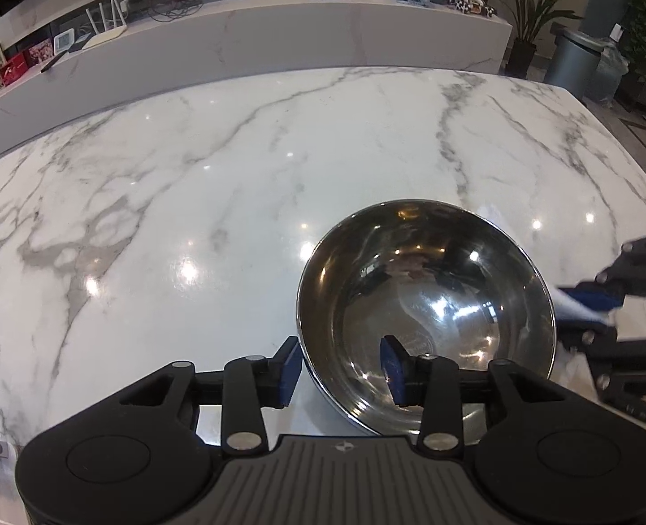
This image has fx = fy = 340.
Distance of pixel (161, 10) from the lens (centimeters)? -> Somewhere near 102.1 centimeters.
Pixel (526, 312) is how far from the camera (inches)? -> Close to 6.0 inches.
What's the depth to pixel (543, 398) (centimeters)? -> Somewhere near 6.5 centimeters.
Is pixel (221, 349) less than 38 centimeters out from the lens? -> Yes.
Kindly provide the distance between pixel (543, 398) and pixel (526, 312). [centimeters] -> Close to 10.2 centimeters.
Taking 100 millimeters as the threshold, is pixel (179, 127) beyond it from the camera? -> Yes.
